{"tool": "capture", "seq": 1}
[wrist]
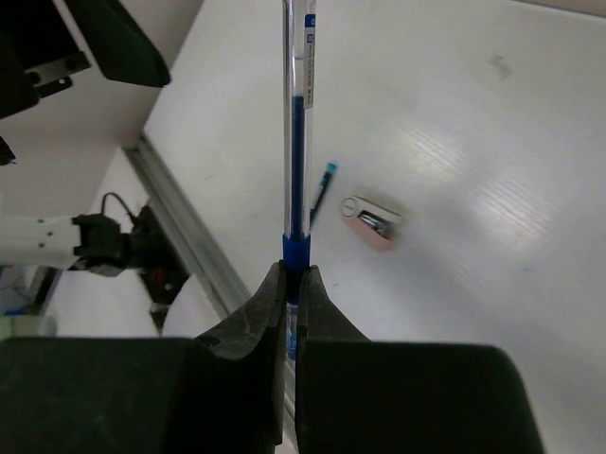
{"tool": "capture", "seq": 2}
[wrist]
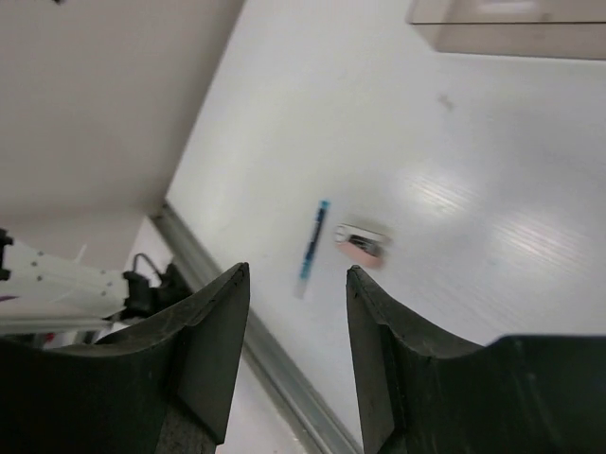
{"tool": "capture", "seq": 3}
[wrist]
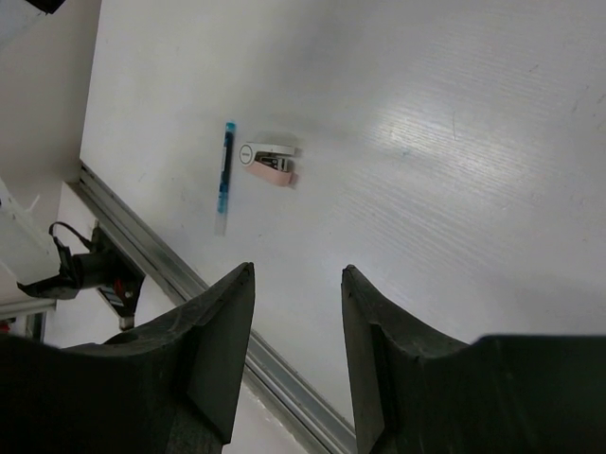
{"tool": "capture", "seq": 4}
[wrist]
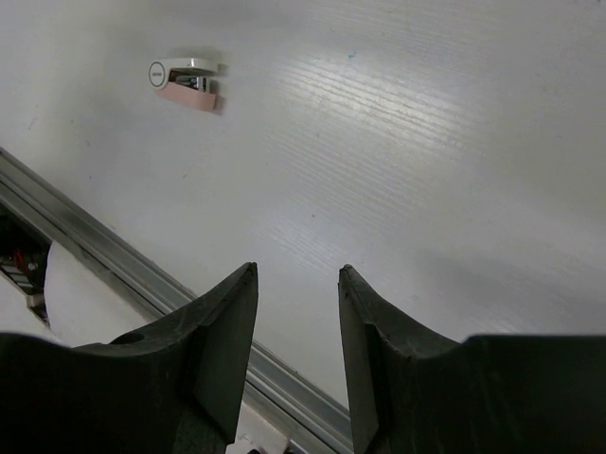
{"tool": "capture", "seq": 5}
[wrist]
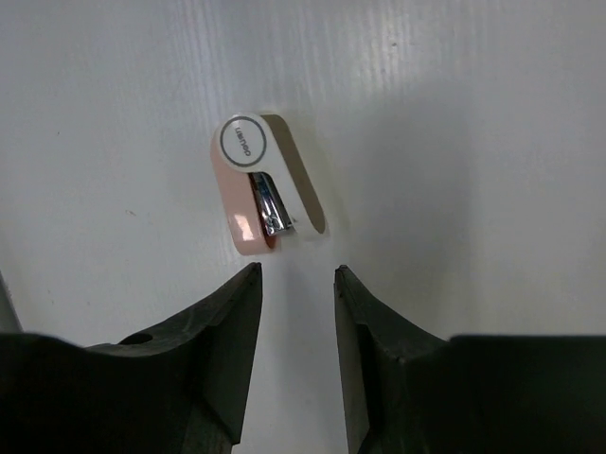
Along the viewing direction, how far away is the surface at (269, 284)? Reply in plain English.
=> I'd estimate 20.4 cm.
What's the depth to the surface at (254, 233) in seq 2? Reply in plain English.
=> 61.7 cm, roughly.
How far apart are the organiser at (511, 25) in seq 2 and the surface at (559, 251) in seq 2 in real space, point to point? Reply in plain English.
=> Just about 23.7 cm.
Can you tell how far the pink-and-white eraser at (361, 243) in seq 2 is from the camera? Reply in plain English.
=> Maybe 44.7 cm.
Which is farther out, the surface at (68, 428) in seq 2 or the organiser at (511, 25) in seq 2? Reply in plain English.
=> I think the organiser at (511, 25) in seq 2.
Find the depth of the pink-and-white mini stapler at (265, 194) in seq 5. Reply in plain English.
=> That's 16.6 cm.
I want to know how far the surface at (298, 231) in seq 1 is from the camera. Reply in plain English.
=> The camera is 13.4 cm from the surface at (298, 231) in seq 1.
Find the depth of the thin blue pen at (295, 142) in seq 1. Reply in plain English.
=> It's about 12.2 cm away.
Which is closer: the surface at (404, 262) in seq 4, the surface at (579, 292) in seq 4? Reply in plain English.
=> The surface at (579, 292) in seq 4 is closest.
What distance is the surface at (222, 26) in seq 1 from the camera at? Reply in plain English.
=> Close to 62.3 cm.
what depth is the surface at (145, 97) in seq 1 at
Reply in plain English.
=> That's 76.4 cm.
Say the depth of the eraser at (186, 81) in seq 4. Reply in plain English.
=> 31.9 cm from the camera.
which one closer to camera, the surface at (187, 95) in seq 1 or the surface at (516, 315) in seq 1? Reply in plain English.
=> The surface at (516, 315) in seq 1, I think.
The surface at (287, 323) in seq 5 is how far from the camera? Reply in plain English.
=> Somewhere near 20.9 cm.
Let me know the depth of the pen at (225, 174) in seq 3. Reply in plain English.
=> Approximately 46.2 cm.
